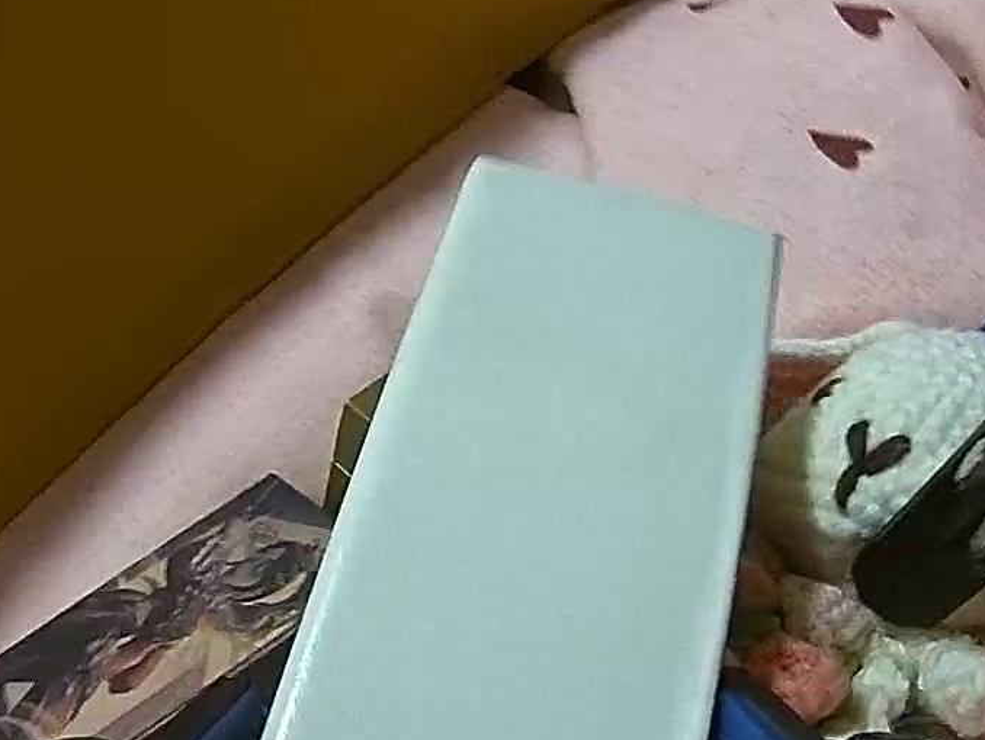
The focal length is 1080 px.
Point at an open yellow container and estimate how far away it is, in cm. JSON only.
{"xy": [105, 163], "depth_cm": 23.6}
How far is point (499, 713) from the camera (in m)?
0.129
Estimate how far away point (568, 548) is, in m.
0.140
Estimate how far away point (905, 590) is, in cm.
15.6
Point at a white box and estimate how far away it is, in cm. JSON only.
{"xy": [541, 573], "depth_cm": 13.8}
